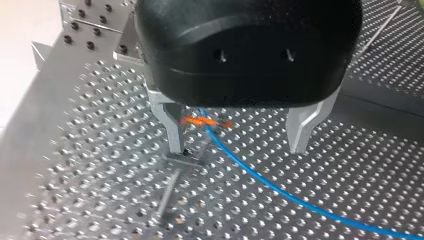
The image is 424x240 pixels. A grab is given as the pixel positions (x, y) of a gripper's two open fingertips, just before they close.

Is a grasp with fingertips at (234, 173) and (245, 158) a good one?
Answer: Yes

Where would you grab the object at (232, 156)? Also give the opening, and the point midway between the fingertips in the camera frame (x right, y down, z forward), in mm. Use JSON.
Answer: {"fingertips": [[236, 175], [249, 159]], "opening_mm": 31, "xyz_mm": [34, 47, 371]}

